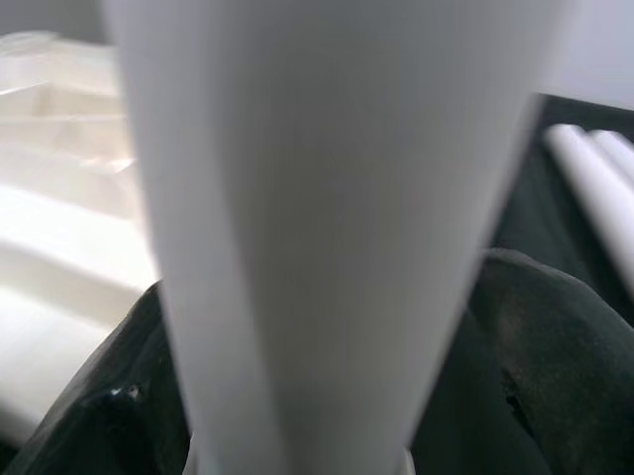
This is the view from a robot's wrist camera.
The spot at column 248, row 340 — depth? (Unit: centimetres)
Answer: 6.0 cm, roughly.
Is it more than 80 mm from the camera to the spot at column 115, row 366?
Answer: no
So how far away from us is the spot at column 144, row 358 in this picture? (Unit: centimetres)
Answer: Roughly 6.2 cm.
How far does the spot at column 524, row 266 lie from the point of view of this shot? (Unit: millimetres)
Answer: Approximately 72 mm.
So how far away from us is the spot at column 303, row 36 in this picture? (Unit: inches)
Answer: 1.9 in, roughly.
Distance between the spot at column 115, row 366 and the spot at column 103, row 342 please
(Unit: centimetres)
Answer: About 0.9 cm.
